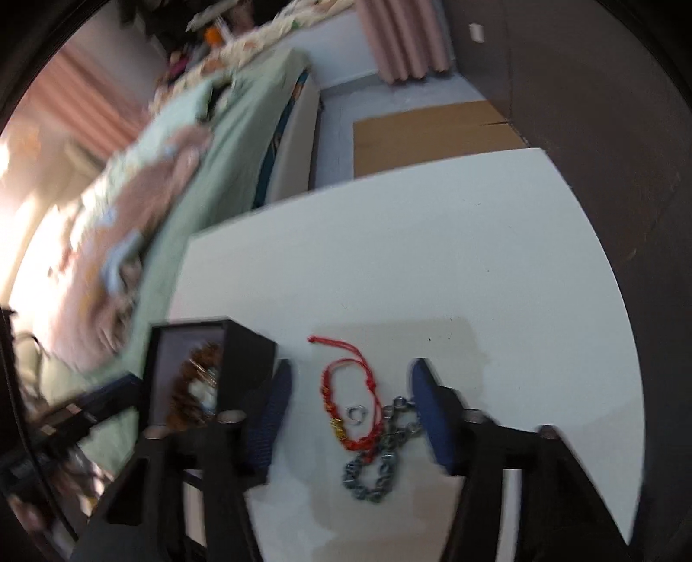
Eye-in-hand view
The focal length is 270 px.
Question: does the camera sit more than 7 centimeters from the spot at pixel (235, 351)
[A] No [B] Yes
Answer: B

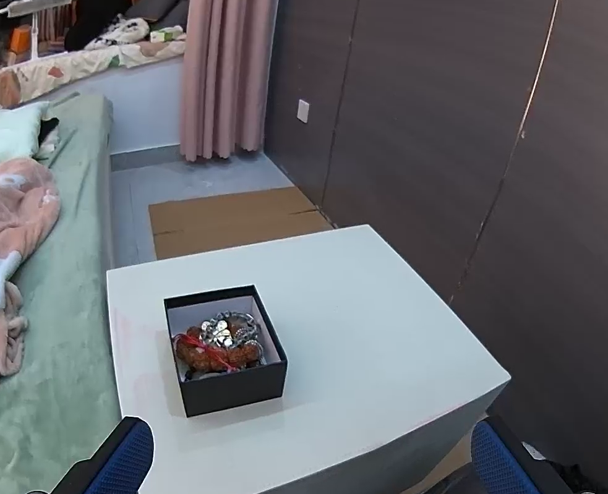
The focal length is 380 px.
Question: does the camera sit more than 60 centimeters from the spot at pixel (518, 349)
[A] No [B] Yes
Answer: B

